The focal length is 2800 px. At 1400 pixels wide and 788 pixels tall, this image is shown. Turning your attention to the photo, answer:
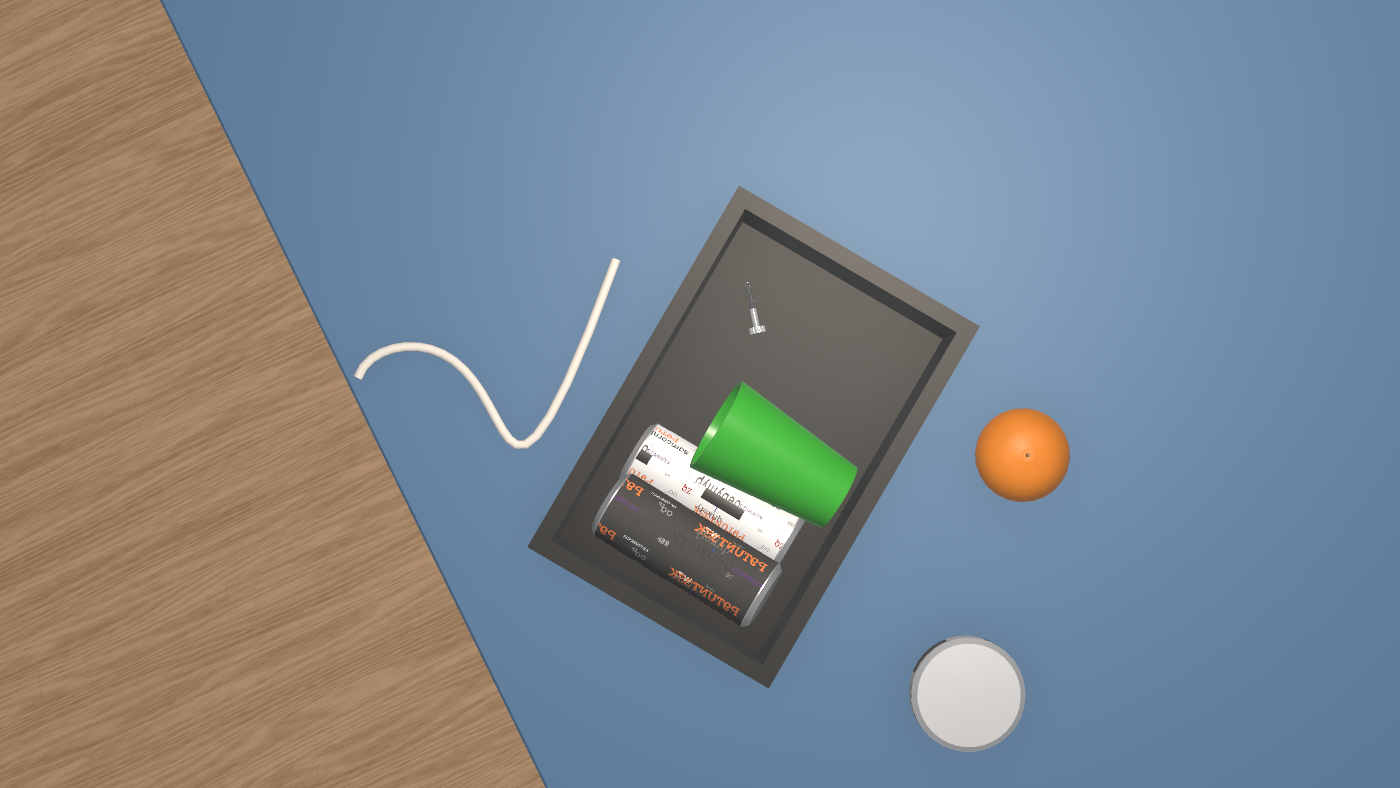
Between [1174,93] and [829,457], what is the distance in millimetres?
401

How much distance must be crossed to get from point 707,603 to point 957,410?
0.858 feet

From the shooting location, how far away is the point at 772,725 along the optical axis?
6.953ft

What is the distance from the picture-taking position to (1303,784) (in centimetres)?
211.8

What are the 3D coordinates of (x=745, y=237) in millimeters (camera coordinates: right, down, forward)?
(35, -119, 2124)

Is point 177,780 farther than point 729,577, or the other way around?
point 177,780

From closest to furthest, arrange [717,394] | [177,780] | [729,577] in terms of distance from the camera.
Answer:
[729,577]
[717,394]
[177,780]

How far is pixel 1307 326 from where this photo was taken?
212.5cm

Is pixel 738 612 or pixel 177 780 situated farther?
pixel 177 780

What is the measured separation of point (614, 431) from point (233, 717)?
3.403ft

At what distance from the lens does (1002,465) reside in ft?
6.77

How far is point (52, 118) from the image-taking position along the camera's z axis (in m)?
2.91

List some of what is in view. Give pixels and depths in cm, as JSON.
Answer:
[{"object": "bolt", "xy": [753, 312], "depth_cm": 211.4}]

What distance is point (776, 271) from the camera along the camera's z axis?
2.12 m

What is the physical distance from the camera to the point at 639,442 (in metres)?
2.04

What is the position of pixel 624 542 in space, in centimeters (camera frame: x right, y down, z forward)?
(-5.4, 10.6, 200.7)

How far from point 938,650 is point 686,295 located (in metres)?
0.33

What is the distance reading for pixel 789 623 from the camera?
6.565 feet
